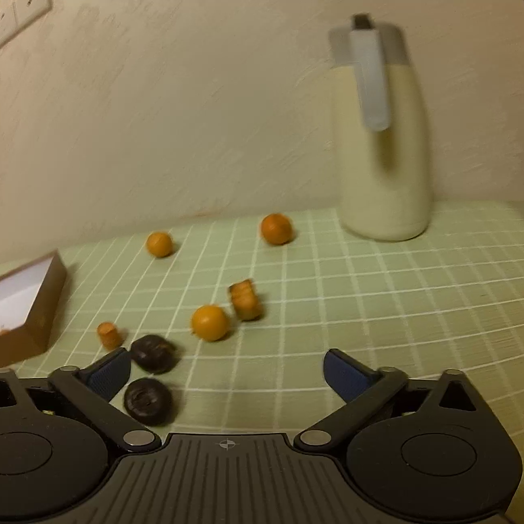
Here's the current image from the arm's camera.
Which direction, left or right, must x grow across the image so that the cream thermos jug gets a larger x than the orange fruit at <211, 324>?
right
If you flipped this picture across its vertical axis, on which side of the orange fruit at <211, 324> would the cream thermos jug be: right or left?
left
